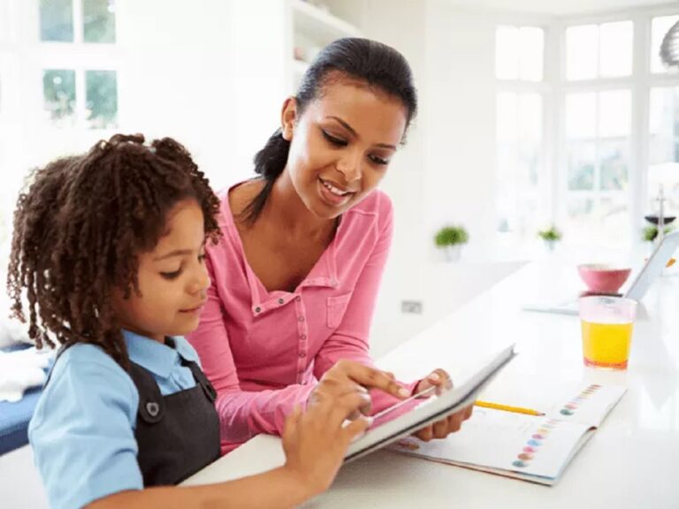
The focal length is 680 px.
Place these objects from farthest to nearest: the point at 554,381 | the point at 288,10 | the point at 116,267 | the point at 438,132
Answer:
the point at 438,132, the point at 288,10, the point at 554,381, the point at 116,267

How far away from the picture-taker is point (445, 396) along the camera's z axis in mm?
729

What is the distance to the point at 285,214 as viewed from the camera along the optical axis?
4.55 ft

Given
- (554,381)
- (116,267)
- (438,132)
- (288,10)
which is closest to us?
(116,267)

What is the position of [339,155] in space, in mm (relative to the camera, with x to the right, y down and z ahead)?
(-1, -174, 1209)

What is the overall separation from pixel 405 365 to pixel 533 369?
24 cm

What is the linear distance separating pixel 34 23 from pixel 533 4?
3.42 meters

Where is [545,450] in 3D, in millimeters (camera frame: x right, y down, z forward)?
(271, 257, 896)

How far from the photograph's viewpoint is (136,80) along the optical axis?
3.70 metres

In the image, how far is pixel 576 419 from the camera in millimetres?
1018

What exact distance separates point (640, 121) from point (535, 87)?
832 mm

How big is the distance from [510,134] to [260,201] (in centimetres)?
445

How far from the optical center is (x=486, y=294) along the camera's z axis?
208cm

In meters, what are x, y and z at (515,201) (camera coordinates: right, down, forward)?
(1.44, -0.44, 5.57)

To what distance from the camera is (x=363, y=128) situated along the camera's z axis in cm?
118

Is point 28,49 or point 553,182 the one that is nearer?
point 28,49

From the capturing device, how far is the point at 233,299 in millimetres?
1268

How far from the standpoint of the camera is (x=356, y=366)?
0.88m

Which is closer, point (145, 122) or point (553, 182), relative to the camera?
point (145, 122)

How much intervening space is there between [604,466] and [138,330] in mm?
609

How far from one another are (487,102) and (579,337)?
3.92m

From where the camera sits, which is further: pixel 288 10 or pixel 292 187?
pixel 288 10

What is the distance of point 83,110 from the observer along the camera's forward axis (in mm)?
3744
